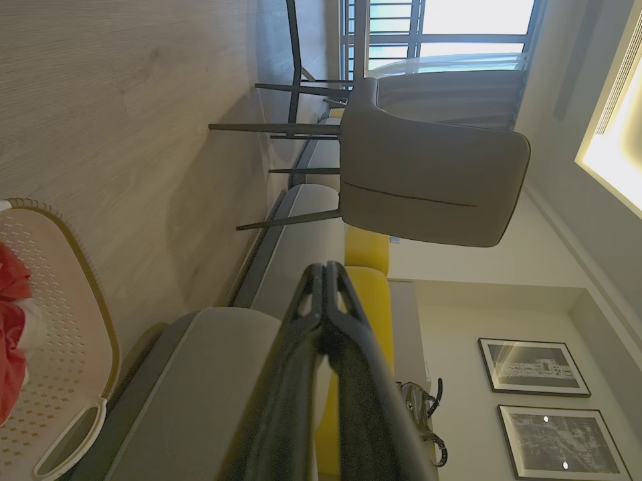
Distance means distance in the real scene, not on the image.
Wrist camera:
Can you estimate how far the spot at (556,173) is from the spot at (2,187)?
As the crow flies, the spot at (2,187) to the spot at (556,173) is 3.80 m.
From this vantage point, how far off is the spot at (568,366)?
The spot at (568,366) sits 2.28 m from the camera.
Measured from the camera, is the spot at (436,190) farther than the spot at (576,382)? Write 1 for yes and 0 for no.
0
